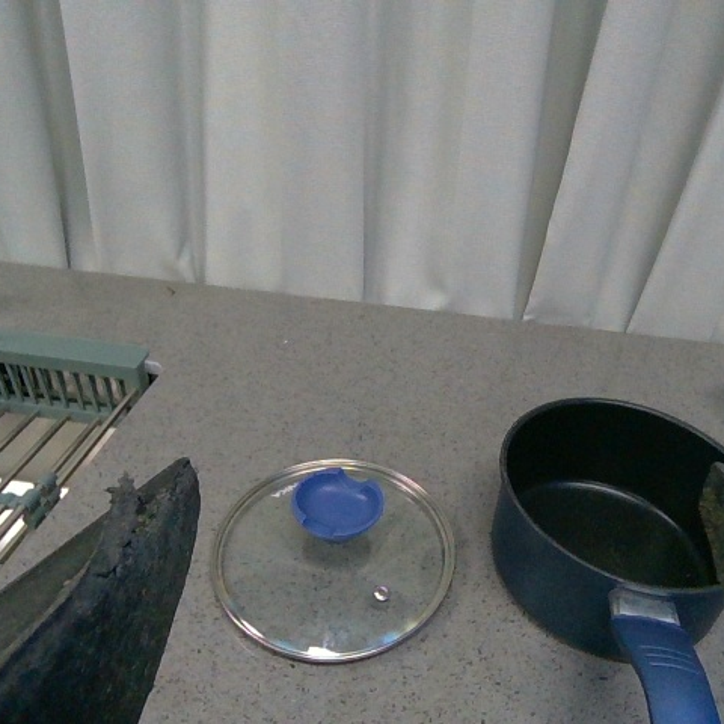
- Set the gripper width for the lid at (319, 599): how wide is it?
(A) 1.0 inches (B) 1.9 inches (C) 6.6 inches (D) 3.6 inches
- (C)
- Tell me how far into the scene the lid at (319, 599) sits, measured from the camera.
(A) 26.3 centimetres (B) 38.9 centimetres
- (B)
